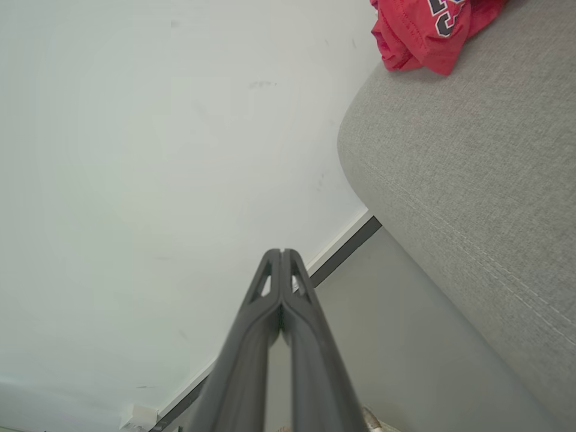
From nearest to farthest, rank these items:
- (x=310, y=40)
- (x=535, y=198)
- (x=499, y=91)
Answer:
(x=535, y=198)
(x=499, y=91)
(x=310, y=40)

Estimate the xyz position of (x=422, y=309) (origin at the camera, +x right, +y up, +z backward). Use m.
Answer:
(0.254, -0.179, -0.540)

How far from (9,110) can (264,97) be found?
437mm

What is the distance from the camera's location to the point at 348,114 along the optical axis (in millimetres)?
435

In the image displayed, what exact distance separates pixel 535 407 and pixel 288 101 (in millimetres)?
605

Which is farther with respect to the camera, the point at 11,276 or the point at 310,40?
the point at 11,276

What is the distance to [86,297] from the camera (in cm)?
67.7

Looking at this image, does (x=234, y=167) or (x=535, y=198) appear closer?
(x=535, y=198)

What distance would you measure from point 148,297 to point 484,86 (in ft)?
2.505

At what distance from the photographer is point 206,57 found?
0.503 m

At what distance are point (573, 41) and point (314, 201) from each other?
514 millimetres

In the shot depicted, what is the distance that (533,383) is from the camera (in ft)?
0.588

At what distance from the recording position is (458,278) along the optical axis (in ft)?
0.719

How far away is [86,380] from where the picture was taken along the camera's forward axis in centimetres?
81.3

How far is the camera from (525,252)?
6.45 inches

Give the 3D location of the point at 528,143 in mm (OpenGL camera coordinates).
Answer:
(149, 45, -179)

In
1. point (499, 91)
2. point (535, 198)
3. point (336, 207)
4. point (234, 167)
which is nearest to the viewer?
point (535, 198)

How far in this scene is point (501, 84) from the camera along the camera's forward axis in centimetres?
21.2

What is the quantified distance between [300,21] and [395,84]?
263 mm

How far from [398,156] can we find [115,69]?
47.5 centimetres

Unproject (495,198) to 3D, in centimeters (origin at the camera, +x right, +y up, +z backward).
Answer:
(13.4, 1.1, -18.8)

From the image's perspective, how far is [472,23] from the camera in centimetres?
24.5

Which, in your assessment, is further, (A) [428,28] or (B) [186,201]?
(B) [186,201]
